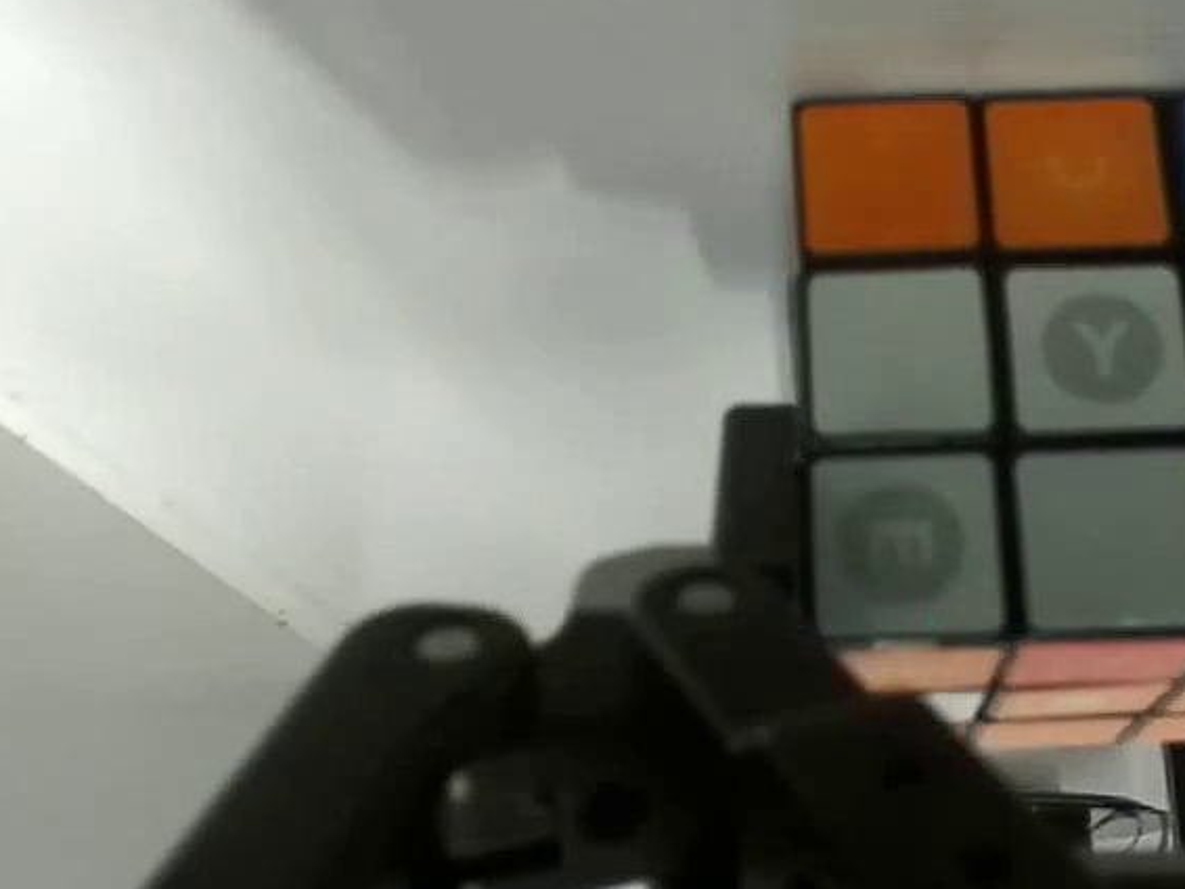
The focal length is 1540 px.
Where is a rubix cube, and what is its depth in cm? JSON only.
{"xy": [1100, 454], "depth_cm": 14.5}
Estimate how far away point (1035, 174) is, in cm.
15.2
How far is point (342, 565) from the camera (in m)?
0.285
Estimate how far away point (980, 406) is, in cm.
14.6
